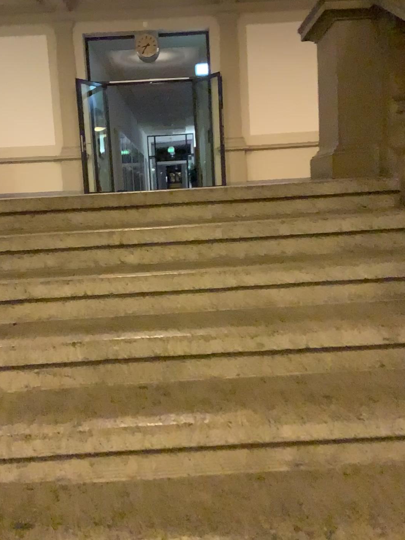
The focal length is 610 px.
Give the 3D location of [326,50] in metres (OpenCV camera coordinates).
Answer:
(0.65, -1.15, 3.20)

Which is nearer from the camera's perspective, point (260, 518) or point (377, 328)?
point (260, 518)

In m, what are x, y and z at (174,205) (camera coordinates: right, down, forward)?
(-0.13, -0.30, 2.83)

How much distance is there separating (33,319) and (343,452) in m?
1.12

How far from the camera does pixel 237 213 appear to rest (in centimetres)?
277

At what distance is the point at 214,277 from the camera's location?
233 centimetres

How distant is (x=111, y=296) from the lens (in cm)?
223

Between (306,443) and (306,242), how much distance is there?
1.08 meters

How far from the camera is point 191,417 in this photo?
1.65m

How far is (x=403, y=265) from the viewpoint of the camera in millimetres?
2333

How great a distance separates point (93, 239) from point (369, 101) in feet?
5.34

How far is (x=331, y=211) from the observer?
9.02 ft

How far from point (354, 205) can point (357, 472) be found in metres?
1.46

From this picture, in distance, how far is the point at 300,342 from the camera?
6.33 feet

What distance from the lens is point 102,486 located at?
5.20ft

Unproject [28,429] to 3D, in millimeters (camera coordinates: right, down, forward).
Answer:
(-466, 424, 1622)

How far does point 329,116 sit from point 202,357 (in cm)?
192

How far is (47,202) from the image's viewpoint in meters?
2.90

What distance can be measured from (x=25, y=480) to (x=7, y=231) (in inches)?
54.2
